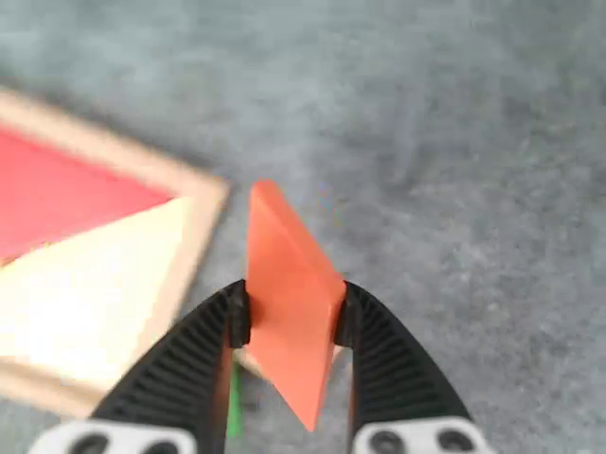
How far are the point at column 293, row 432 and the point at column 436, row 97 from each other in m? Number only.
0.158
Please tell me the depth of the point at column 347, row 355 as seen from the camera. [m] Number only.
0.186
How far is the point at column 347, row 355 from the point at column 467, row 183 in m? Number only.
0.087
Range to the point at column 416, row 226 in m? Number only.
0.165
